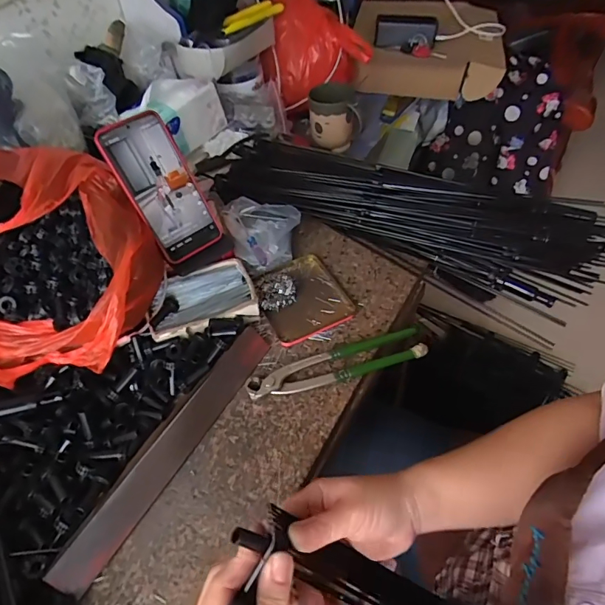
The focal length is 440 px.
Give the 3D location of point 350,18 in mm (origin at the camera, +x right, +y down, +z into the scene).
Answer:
(135, -804, 1234)

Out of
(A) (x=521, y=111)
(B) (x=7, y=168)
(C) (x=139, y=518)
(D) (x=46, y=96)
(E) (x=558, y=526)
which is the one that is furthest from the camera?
(A) (x=521, y=111)

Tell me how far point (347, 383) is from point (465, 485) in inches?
6.39

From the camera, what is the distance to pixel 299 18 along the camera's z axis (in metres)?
0.85

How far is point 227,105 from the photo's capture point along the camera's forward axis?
2.555ft

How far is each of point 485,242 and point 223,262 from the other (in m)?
0.33

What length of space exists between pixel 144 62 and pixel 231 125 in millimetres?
170

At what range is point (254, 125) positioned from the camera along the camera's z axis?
2.607 feet

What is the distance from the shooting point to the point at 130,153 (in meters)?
0.49

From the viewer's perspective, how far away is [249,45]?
2.545 feet

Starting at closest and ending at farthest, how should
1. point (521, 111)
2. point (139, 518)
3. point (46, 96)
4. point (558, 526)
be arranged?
1. point (558, 526)
2. point (139, 518)
3. point (46, 96)
4. point (521, 111)

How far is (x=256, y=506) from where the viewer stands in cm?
40.1

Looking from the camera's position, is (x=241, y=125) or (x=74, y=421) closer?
(x=74, y=421)

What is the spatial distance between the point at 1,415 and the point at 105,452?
0.331ft

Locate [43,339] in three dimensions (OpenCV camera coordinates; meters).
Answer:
(-0.259, 0.037, 0.435)

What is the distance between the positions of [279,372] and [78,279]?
0.793ft

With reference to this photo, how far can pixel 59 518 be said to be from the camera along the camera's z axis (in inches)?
15.11

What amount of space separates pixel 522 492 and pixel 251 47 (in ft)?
2.60

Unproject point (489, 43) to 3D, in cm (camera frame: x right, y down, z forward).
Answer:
(42.1, -58.3, 97.9)

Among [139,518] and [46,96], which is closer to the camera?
[139,518]

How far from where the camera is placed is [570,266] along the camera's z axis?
0.53 metres

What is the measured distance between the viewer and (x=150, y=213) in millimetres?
507

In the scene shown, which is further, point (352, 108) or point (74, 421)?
point (352, 108)
